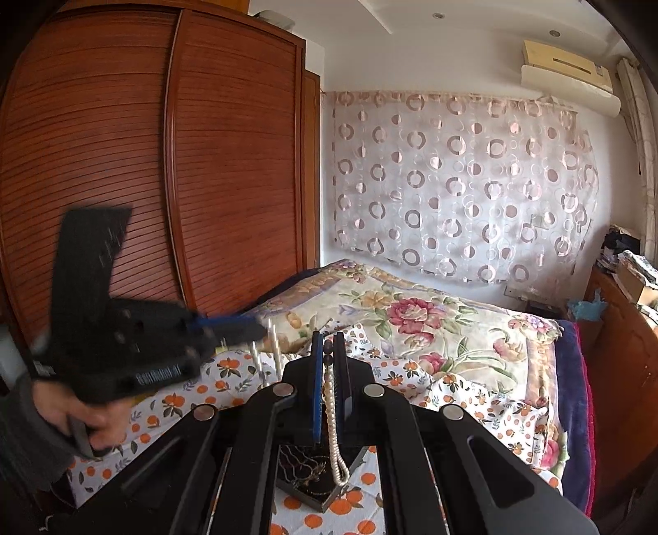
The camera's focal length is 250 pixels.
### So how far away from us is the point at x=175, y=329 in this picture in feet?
0.6 ft

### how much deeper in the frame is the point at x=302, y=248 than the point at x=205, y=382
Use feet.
3.4 ft

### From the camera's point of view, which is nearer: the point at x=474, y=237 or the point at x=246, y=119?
the point at x=246, y=119

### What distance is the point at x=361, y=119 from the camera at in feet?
6.1 ft

